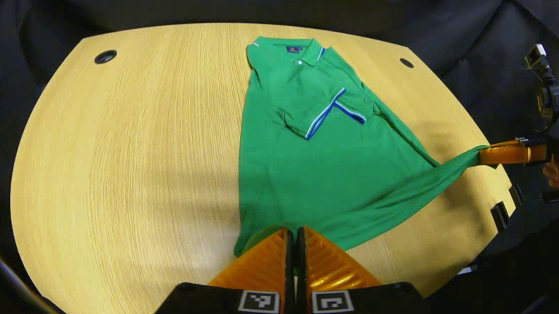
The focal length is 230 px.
Operator: Please tell me the depth of the spot at x=331, y=176 as seen from the camera. [m]
Robot: 0.287
Operator: If I'm looking through this camera, how far away is the green shirt at pixel x=315, y=165 (m)?
Robot: 0.291
Operator: Please report the distance between the lens and the spot at x=468, y=27. [m]
Robot: 0.536
Operator: Estimate, in the real 3D scene, the distance from the spot at x=137, y=82 to the spot at x=331, y=176. [m]
Robot: 0.363
Operator: Need depth of the spot at x=219, y=51 from the camera. [m]
Robot: 0.407
Operator: How far is the spot at x=137, y=82 from me, looking through this camera (m)?
Robot: 0.318
Operator: For this image, determine the depth of the spot at x=185, y=18. [m]
Robot: 0.443
Operator: Camera-to-spot at x=119, y=96 range (m)?
Robot: 0.294
